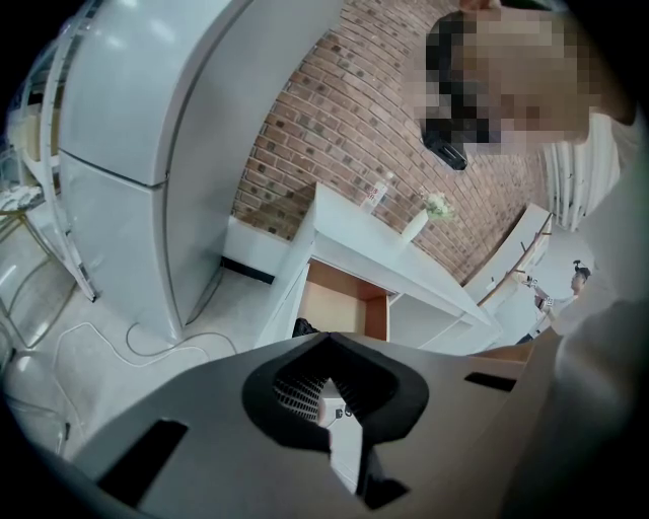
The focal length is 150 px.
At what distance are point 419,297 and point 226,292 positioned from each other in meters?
0.93

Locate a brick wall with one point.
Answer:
[336,112]

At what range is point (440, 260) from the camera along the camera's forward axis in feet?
3.58

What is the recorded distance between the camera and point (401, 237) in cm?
77.5

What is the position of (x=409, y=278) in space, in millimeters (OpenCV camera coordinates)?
(190, 45, 321)

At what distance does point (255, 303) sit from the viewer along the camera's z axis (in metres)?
0.83

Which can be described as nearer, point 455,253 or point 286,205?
point 286,205

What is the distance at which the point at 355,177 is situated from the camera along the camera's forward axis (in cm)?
71.3

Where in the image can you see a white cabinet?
[376, 247]

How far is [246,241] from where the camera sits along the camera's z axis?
81.7 centimetres

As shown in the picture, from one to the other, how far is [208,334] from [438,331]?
3.810 ft

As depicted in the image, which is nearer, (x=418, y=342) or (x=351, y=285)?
(x=351, y=285)

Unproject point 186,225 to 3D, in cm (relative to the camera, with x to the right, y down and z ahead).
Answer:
(-37.3, -8.8, 32.2)

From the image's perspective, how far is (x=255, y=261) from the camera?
89.3cm

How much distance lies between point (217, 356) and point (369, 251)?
767 millimetres

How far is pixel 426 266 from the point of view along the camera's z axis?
58.8 centimetres

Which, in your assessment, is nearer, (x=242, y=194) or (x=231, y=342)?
(x=231, y=342)

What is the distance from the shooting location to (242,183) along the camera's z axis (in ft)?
2.21

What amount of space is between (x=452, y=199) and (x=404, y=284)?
2.926 feet
